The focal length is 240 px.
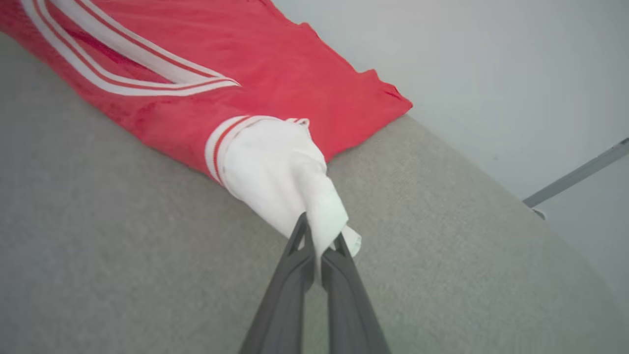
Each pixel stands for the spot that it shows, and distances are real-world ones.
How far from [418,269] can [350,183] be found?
93 millimetres

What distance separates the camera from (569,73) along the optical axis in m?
0.34

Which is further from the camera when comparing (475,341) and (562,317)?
(562,317)

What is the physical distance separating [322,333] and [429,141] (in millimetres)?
273

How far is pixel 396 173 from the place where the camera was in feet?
0.85

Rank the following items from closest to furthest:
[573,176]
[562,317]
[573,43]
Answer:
1. [562,317]
2. [573,43]
3. [573,176]

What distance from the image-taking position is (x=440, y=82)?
444 millimetres

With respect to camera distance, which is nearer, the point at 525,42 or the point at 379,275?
the point at 379,275

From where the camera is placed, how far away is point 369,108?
0.30 meters

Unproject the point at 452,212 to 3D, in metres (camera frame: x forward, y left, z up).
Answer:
(0.256, -0.145, -0.037)

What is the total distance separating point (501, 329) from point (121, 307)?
0.28 meters

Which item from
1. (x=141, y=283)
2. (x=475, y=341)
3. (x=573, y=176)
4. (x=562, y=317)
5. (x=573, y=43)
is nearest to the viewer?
(x=141, y=283)

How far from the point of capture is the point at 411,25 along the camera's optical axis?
16.57 inches

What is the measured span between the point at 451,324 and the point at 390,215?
9.5 cm

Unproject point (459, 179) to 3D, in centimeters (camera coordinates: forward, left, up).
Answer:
(29.8, -17.8, -0.3)

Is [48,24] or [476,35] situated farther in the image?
[476,35]

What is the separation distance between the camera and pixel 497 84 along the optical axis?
39.7 centimetres

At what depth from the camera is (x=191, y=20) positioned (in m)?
0.29

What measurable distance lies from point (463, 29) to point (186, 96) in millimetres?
424

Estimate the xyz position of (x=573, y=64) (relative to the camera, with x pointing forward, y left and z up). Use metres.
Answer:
(0.330, -0.369, 0.161)

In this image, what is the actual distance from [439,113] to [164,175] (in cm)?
47.5

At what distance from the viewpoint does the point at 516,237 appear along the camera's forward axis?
27.2cm

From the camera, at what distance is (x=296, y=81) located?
0.27m
